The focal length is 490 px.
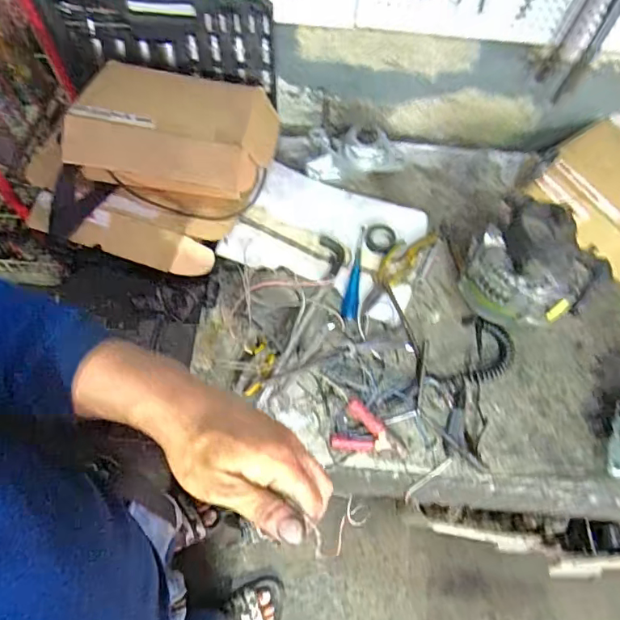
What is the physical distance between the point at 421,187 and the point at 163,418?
0.834 metres

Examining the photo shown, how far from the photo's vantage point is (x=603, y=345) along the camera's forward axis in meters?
0.877

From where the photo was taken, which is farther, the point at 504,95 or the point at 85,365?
the point at 504,95

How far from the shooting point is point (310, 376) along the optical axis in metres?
0.817

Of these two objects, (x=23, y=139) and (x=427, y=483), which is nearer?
(x=427, y=483)

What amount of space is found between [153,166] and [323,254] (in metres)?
0.343

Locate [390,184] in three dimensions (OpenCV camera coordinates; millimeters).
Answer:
(170, -264, 1026)

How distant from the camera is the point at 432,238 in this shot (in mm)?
943

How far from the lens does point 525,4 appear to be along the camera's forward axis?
78.3cm

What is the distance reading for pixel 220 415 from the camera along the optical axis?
33.7 centimetres

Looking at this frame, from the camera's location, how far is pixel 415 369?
0.845 m

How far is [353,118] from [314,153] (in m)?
0.116

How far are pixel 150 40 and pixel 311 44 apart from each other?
0.291m

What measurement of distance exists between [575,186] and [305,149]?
21.21 inches

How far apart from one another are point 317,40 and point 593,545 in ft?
3.327

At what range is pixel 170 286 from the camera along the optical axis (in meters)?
0.879

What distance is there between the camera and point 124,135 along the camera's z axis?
0.729m

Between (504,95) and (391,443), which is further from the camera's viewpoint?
(504,95)

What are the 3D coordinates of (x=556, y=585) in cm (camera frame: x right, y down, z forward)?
(58.8, 65.7, 116.1)

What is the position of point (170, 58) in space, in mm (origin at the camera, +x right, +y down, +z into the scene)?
(-252, -455, 883)

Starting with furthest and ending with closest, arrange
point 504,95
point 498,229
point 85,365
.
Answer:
1. point 504,95
2. point 498,229
3. point 85,365

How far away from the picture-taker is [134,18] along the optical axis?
850 millimetres

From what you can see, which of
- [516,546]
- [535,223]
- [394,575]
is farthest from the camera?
[394,575]
